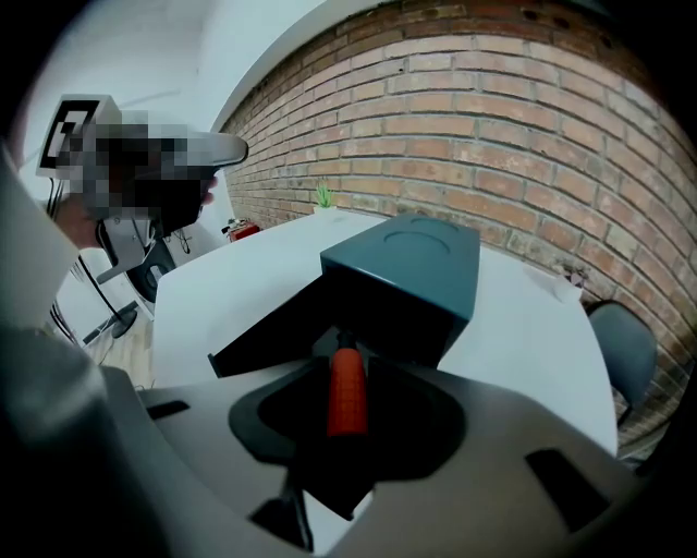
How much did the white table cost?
The photo doesn't show what the table cost, so I can't tell.
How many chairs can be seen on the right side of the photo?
One
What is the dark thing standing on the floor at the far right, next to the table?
A chair
Give me the depth of the surface at (x=357, y=214). (Unit: metres) Return JSON.
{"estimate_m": 0.550}
